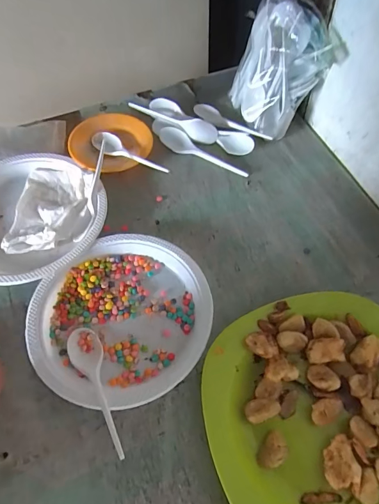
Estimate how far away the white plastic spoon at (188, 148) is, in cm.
57.3
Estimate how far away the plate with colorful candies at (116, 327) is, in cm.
43.2
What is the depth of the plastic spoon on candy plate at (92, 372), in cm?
38.5
